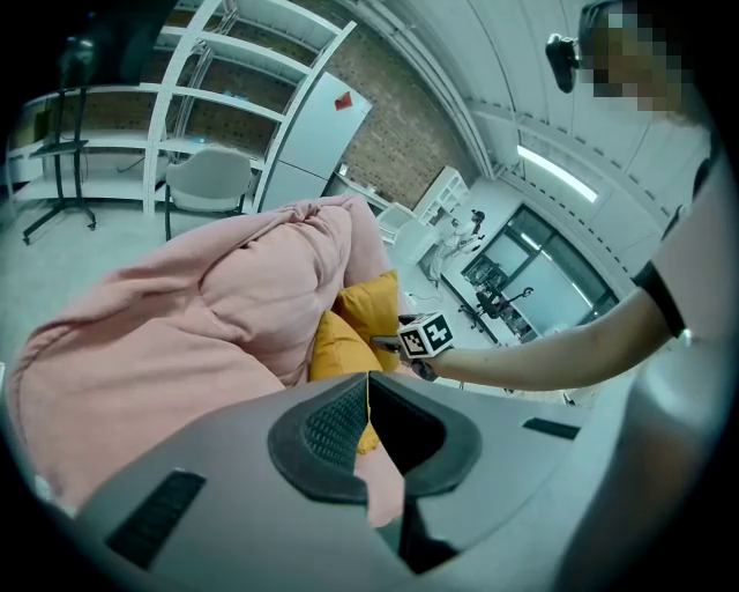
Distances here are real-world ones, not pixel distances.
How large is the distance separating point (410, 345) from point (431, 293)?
8.576ft

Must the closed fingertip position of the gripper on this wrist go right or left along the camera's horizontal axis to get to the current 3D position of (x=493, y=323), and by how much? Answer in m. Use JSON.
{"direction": "right", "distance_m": 2.558}

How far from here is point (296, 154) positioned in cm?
120.6

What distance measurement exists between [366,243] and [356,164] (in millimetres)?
2175

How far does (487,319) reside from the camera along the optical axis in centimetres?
308.7

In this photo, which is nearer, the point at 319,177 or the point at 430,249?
the point at 319,177

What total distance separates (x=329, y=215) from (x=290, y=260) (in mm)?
165

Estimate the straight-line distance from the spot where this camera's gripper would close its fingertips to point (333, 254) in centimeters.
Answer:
18.3

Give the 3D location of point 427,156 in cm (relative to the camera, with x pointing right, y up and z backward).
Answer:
(100.0, 212.6, -232.3)

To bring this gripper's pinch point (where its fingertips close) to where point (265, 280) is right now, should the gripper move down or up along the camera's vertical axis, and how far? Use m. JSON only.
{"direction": "up", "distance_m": 0.060}

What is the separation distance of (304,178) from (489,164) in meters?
3.253

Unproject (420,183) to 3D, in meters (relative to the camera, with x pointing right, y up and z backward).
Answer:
(0.956, 1.827, -2.677)

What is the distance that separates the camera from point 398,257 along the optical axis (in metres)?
3.103

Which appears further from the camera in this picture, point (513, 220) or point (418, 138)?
point (513, 220)

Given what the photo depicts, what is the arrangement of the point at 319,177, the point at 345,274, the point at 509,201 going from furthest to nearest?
the point at 509,201
the point at 319,177
the point at 345,274

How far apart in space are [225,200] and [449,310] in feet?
9.891

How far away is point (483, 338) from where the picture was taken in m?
2.712

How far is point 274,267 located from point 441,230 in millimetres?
3995

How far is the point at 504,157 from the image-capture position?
229.4cm

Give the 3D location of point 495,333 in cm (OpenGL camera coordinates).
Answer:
(260.3, -89.6, -295.7)

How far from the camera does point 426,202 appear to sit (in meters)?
2.846

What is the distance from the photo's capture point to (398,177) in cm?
243.3

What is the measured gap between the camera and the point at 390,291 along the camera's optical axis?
445 millimetres

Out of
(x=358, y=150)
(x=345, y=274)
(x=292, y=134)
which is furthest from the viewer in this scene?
(x=358, y=150)

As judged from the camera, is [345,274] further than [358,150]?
No

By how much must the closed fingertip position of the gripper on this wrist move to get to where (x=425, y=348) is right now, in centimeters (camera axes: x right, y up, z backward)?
(9.8, -5.3, -18.1)

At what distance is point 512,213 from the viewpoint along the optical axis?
2716 mm
